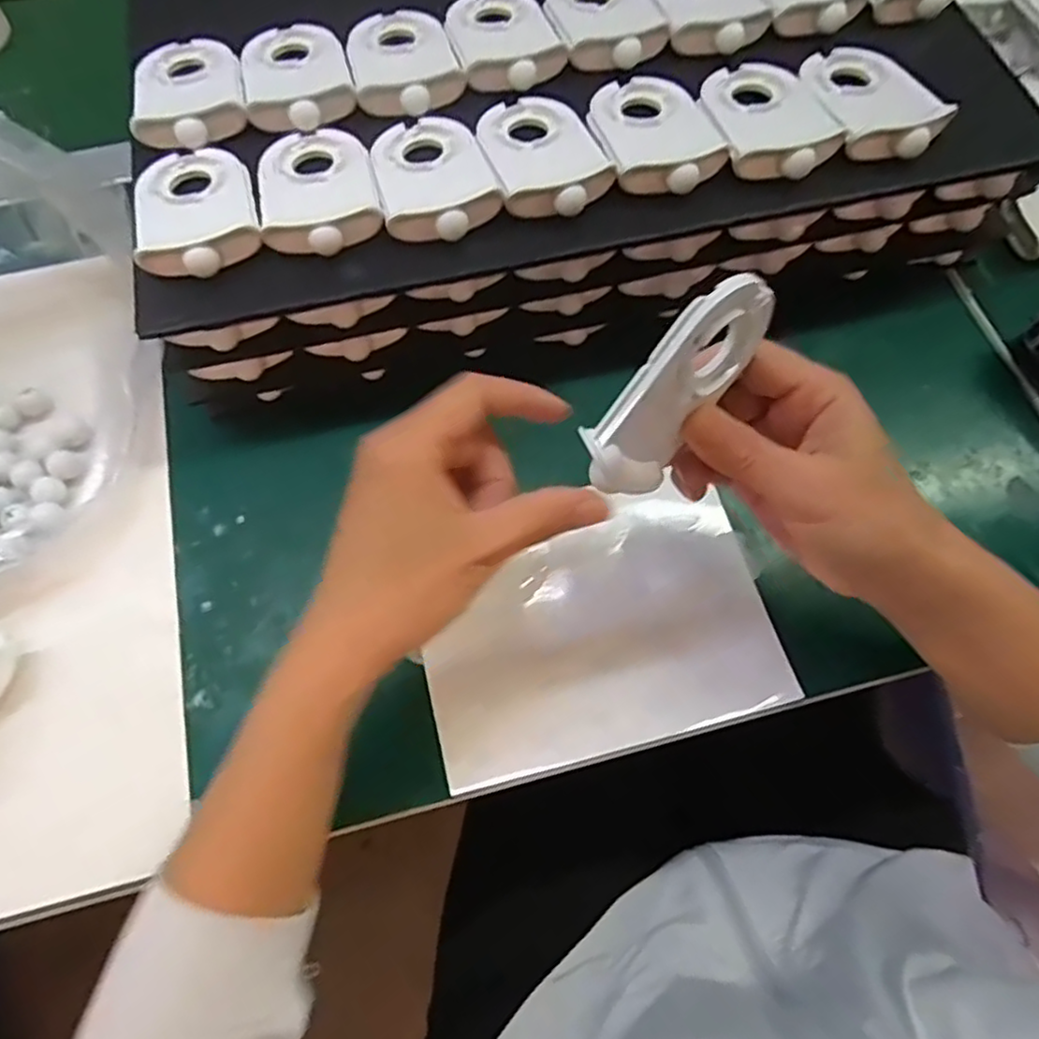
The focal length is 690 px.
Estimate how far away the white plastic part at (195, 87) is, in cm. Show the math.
Endpoints: (130, 119), (247, 119)
Real span ≈ 6.4 cm
Apparent span = 247 - 130 = 117 px
Distance from the camera = focal length × real span / apparent span = 690 × 6.4 / 117 = 37.7 cm
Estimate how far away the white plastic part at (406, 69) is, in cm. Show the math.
Endpoints: (350, 68), (461, 68)
Real span ≈ 6.2 cm
Apparent span = 461 - 350 = 111 px
Distance from the camera = focal length × real span / apparent span = 690 × 6.2 / 111 = 38.5 cm
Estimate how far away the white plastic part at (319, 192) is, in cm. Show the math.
Endpoints: (324, 128), (324, 256)
Real span ≈ 6.4 cm
Apparent span = 256 - 128 = 128 px
Distance from the camera = focal length × real span / apparent span = 690 × 6.4 / 128 = 34.5 cm
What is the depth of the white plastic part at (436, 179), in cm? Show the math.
Endpoints: (376, 183), (498, 183)
Real span ≈ 6.2 cm
Apparent span = 498 - 376 = 122 px
Distance from the camera = focal length × real span / apparent span = 690 × 6.2 / 122 = 35.1 cm
